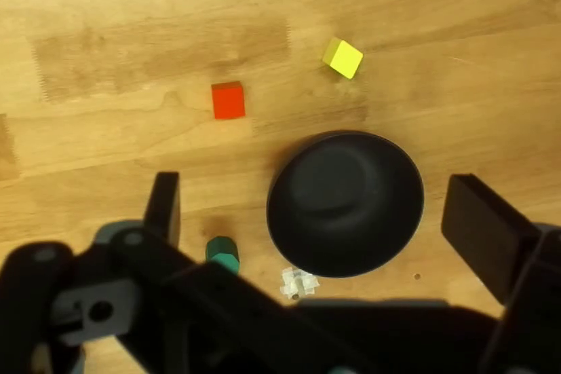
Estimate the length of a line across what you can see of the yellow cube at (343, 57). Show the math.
Physical size ≈ 3.8 cm
Edge pixels: (328, 47), (358, 67)
Size in pixels = √((358 − 328)² + (67 − 47)²) = 36 px
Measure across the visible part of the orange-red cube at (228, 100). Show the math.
Physical size ≈ 3.8 cm
Edge pixels: (227, 83), (230, 118)
Size in pixels = √((230 − 227)² + (118 − 83)²) = 35 px
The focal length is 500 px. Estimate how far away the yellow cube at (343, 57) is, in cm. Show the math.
Distance from the camera = focal length × physical size ÷ size in pixels = 500 × 3.8 ÷ 36 = 52.8 cm
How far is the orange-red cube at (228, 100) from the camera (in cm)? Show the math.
Distance from the camera = focal length × physical size ÷ size in pixels = 500 × 3.8 ÷ 35 = 54.3 cm
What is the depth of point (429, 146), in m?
0.583
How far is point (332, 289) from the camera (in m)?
0.636
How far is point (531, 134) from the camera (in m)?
0.584
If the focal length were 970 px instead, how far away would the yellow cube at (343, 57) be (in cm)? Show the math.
Distance from the camera = focal length × physical size ÷ size in pixels = 970 × 3.8 ÷ 36 = 102.4 cm
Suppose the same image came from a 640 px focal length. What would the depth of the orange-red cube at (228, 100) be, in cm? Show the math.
Distance from the camera = focal length × physical size ÷ size in pixels = 640 × 3.8 ÷ 35 = 69.5 cm
